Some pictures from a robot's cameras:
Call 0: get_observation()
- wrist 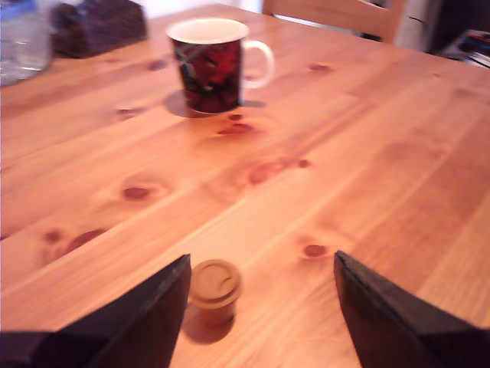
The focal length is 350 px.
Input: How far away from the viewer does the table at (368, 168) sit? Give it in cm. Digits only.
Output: 30.9
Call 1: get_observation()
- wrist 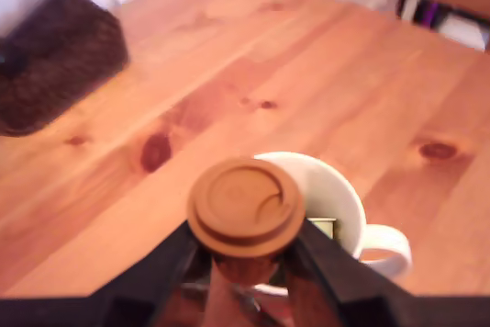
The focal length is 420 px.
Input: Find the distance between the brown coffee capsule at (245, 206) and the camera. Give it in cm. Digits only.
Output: 10.6
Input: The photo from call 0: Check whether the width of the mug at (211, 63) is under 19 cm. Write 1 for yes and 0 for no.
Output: 1
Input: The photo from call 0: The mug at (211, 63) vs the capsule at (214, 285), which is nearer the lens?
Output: capsule
